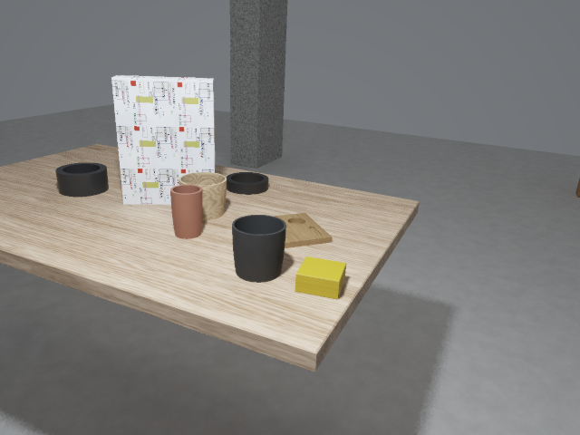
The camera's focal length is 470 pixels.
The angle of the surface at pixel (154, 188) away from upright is 0°.
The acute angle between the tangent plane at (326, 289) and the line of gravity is 0°.
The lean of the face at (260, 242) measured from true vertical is 1°.
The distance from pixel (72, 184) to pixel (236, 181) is 35 cm.
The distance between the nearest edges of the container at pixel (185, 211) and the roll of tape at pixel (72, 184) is 28 cm.
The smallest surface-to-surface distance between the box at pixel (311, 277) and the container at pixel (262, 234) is 3 cm.
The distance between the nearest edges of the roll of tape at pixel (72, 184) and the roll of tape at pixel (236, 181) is 26 cm.
